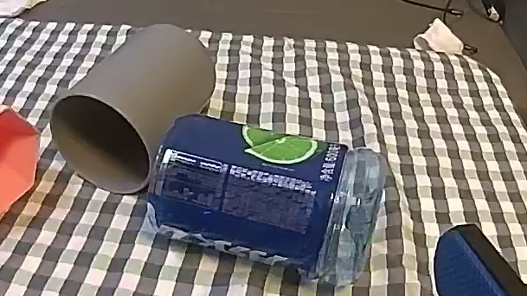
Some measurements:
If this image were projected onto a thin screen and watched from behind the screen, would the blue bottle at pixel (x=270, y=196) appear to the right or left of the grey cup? Left
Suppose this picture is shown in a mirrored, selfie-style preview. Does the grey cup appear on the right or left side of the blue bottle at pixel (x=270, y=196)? Right
